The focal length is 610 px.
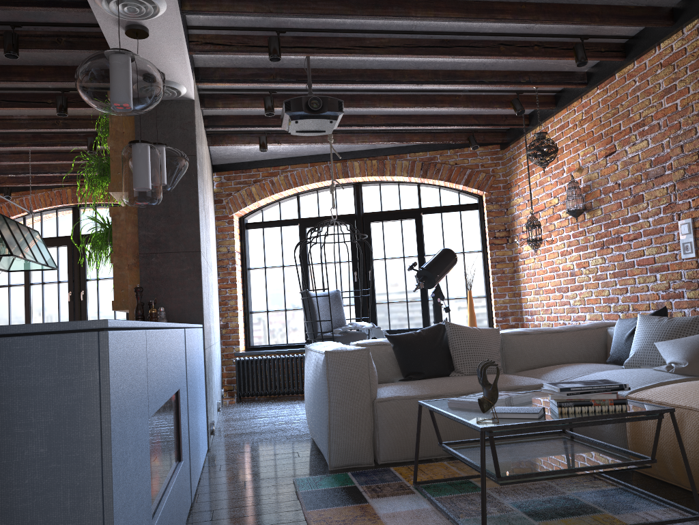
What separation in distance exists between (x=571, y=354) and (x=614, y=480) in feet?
5.62

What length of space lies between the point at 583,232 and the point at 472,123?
5.03 ft

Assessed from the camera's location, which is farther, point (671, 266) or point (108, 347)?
point (671, 266)

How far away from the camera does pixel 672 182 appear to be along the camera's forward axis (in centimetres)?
416

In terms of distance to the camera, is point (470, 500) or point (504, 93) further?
point (504, 93)

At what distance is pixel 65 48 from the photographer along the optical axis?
12.5ft

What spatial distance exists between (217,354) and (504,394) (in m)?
3.85

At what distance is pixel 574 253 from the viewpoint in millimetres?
5411

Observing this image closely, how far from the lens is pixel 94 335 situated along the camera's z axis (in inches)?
47.6

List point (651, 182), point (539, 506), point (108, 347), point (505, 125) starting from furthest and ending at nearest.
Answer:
point (505, 125)
point (651, 182)
point (539, 506)
point (108, 347)

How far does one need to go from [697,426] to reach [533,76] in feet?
10.9

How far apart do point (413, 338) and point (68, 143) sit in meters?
3.89

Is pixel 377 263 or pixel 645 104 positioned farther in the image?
pixel 377 263

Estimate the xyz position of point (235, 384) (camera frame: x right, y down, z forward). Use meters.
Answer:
(-1.31, 1.35, 6.94)

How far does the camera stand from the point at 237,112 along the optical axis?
5453 mm

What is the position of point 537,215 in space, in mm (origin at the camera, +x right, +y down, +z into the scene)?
(1874, -505, 6031)

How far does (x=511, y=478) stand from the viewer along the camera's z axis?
7.04 feet

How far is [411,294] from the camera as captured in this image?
4450 centimetres

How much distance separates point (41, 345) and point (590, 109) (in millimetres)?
4898

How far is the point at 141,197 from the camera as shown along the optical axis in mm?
3050

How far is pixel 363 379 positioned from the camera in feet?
11.0

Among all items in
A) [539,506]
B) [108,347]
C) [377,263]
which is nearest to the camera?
[108,347]

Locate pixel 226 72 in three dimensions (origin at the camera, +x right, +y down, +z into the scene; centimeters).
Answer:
(-91, -144, 449)
